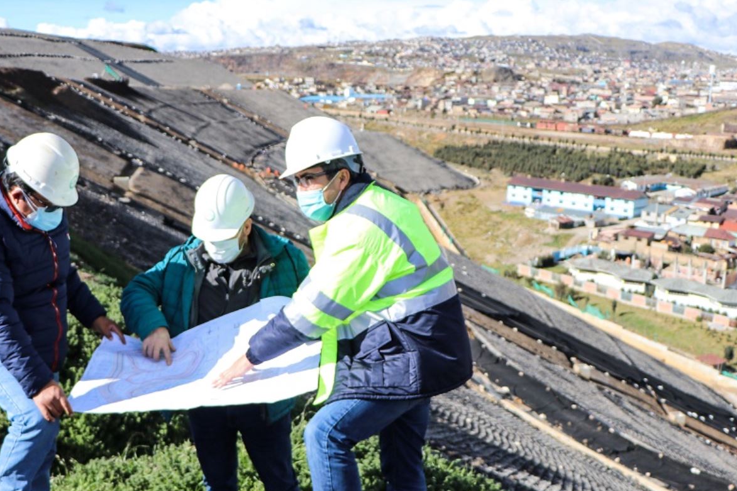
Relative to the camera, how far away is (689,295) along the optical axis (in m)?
41.0

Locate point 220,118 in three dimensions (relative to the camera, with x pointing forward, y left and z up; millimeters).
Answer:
(45674, 8960, 7645)

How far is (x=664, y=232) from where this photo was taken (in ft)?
177

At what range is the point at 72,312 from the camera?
12.3 ft

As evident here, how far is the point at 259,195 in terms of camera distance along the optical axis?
28561mm

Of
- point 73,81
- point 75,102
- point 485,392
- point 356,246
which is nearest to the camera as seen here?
point 356,246

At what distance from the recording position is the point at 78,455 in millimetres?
5253

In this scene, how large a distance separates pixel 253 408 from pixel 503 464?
5.70 metres

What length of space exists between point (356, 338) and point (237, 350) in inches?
23.5

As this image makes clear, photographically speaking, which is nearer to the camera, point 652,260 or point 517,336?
point 517,336

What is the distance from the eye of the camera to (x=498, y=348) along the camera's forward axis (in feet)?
62.6

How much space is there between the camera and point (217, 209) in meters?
3.34

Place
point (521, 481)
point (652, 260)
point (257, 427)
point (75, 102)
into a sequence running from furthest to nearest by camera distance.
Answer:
point (652, 260)
point (75, 102)
point (521, 481)
point (257, 427)

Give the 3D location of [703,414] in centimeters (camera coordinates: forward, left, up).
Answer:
(2163, -932, -474)

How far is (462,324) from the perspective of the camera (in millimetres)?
3287

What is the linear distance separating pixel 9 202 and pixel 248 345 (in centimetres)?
120

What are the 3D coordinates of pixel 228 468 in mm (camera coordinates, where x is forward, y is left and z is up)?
(3711, 705, -1122)

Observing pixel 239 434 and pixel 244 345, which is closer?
pixel 244 345

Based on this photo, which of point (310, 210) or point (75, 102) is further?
point (75, 102)

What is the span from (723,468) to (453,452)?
35.5 feet

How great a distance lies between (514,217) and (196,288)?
178 feet

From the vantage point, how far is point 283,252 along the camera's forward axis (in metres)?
3.76

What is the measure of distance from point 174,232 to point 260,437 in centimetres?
1444
